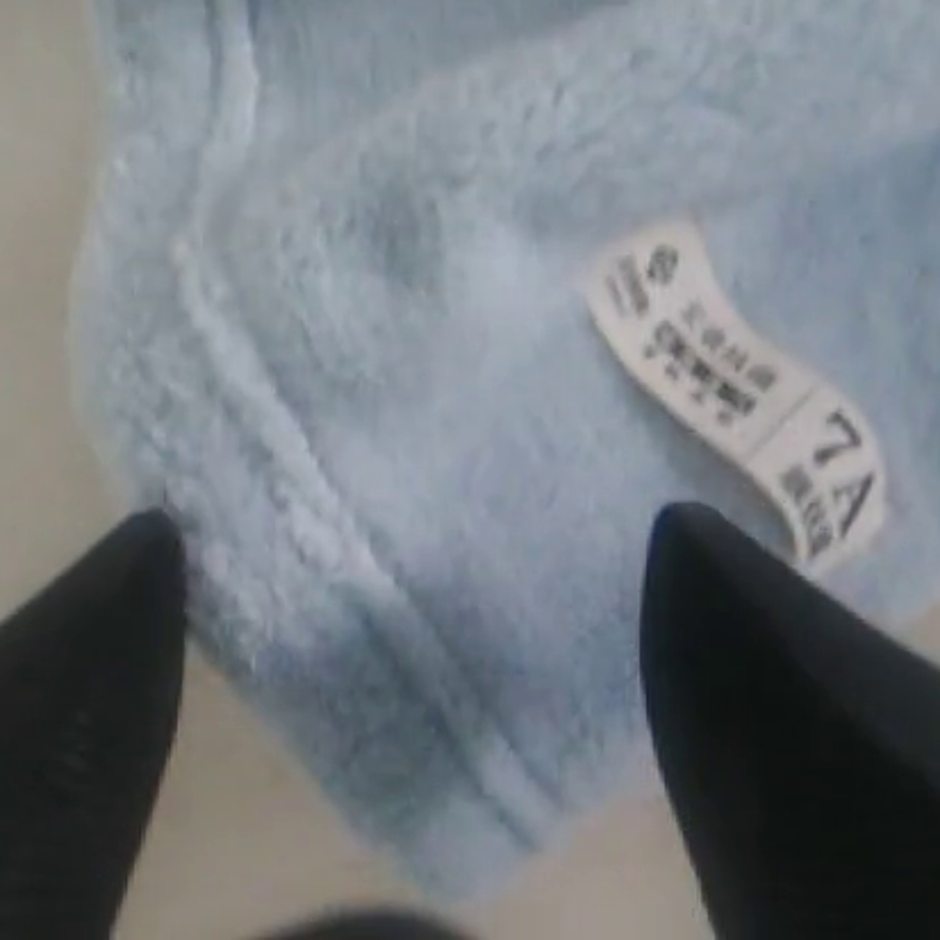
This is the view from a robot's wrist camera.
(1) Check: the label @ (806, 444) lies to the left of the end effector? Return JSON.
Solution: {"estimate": false}
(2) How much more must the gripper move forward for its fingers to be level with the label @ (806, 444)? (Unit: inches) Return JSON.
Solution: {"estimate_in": 2}
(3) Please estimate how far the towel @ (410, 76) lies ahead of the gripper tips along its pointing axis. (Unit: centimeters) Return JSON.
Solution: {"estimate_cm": 7}
